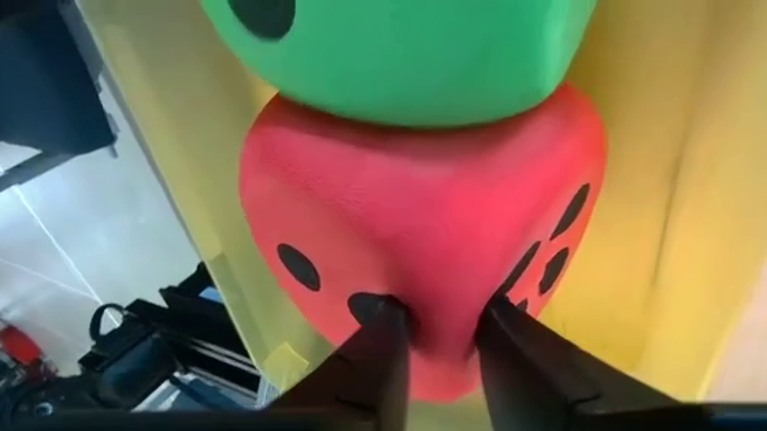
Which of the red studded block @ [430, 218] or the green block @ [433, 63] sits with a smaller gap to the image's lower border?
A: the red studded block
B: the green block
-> A
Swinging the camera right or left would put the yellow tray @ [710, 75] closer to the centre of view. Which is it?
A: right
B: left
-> A
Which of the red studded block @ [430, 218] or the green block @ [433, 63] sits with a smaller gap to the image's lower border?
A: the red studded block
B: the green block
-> A
